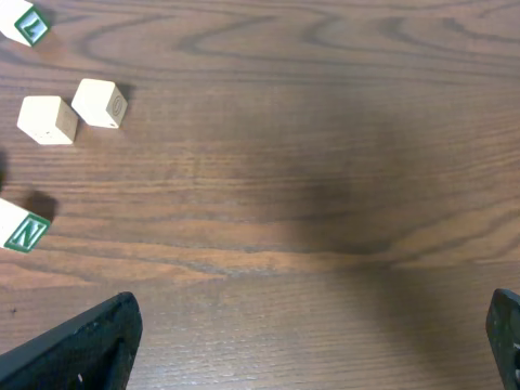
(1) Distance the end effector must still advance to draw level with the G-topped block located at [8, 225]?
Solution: 154 millimetres
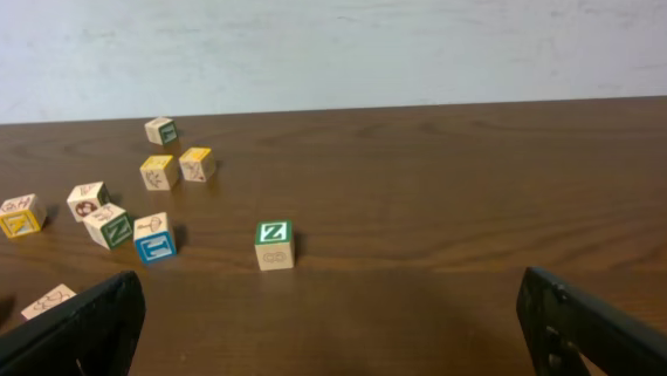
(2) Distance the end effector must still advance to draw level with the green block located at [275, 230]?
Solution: 204 millimetres
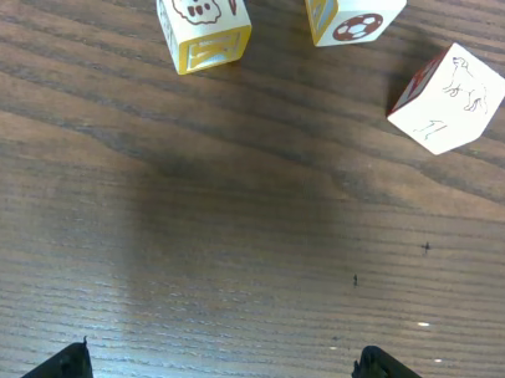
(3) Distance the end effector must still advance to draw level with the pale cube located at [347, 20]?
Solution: 119 millimetres
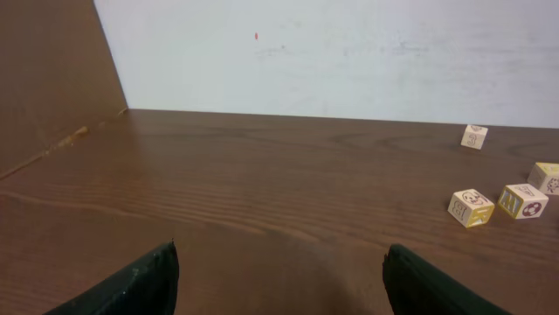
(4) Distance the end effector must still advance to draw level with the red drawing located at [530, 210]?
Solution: 196 millimetres
